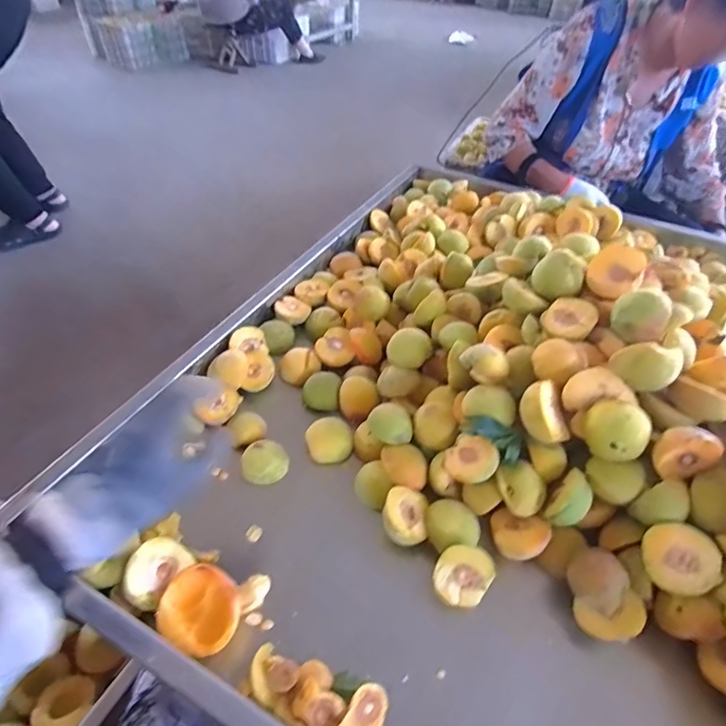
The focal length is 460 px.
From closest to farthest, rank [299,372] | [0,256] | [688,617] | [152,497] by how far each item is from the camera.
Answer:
[152,497], [688,617], [299,372], [0,256]

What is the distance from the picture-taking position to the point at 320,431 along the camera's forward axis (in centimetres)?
57.9

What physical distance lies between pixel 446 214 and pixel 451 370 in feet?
1.798

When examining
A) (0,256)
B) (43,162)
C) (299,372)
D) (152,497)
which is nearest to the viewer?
(152,497)

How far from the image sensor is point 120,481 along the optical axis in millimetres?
360

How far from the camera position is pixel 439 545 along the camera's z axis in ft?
1.585

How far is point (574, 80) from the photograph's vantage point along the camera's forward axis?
3.269ft

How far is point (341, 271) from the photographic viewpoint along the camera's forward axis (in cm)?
85.6

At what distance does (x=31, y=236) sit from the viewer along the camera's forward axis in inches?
58.46

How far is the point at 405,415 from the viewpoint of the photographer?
0.567 meters

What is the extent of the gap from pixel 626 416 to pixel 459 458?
6.78 inches

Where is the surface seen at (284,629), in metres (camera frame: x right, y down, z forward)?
(-0.093, 0.316, 0.549)

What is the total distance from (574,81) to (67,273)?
5.217 ft

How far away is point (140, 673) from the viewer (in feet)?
1.685

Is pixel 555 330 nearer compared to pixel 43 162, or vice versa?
pixel 555 330

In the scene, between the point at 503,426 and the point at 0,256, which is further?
the point at 0,256

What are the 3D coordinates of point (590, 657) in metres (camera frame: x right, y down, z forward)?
(0.217, 0.281, 0.442)

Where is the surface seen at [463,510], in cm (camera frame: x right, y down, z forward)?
(10.9, 15.9, 50.0)

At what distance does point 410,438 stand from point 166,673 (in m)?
0.329

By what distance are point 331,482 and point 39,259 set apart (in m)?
1.451

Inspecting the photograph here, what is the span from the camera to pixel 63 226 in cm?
155.0

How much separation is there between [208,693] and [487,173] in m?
1.200

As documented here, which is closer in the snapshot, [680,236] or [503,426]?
[503,426]
